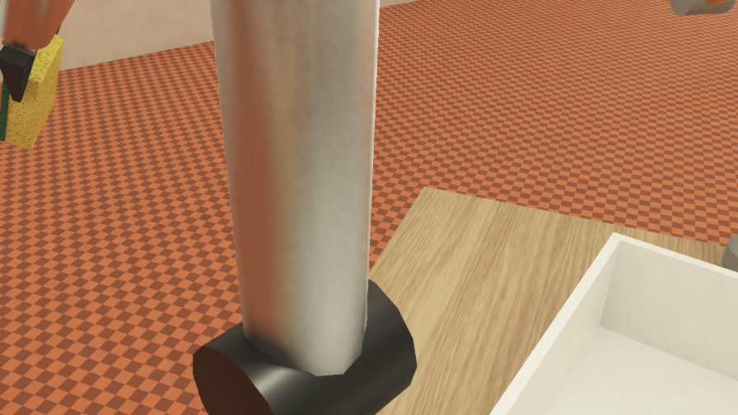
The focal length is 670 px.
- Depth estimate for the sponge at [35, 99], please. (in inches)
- 23.4 inches
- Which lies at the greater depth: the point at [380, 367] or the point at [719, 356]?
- the point at [719, 356]
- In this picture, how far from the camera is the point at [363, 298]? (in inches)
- 16.1 inches
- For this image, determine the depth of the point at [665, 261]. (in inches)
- 26.1 inches
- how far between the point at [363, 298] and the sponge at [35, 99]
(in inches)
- 14.9 inches
